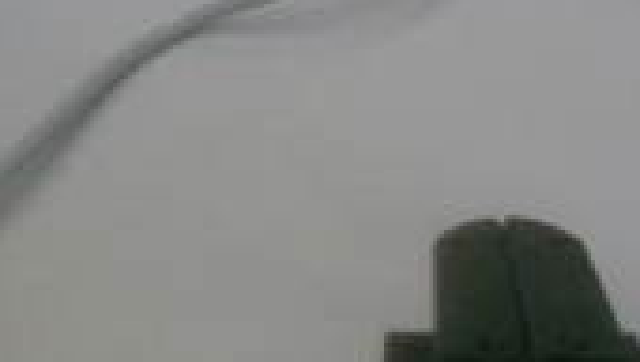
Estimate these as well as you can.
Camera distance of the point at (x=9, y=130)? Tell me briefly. 312 millimeters or so.
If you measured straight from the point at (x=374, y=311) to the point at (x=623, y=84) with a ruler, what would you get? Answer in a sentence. The distance is about 141 millimeters.
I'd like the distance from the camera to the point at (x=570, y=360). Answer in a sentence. The camera is 77 millimeters from the point at (x=570, y=360).
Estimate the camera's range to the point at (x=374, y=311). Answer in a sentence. I'd say 250 millimeters.
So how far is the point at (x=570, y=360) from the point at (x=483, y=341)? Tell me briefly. Close to 9 millimeters.
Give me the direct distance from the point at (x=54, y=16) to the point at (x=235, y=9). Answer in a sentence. It's about 74 millimeters.
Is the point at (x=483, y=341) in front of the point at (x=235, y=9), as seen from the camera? Yes.
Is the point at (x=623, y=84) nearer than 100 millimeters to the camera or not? No.
